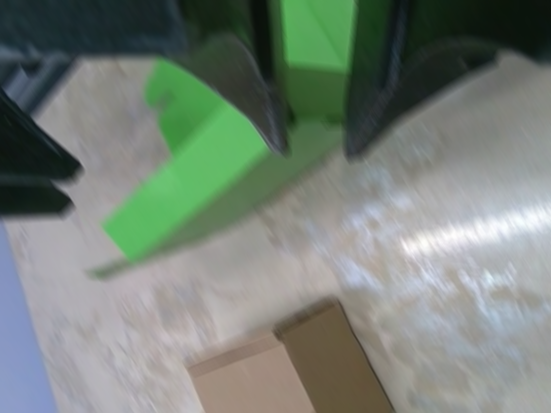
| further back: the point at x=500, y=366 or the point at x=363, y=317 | The point at x=363, y=317. |
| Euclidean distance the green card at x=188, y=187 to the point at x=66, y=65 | 313 millimeters. |
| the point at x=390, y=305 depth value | 222 millimeters. |
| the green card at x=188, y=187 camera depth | 184 millimeters. |
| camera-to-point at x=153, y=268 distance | 369 millimeters. |
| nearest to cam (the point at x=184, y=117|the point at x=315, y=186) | The point at x=315, y=186. |
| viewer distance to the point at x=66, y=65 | 420 millimeters. |
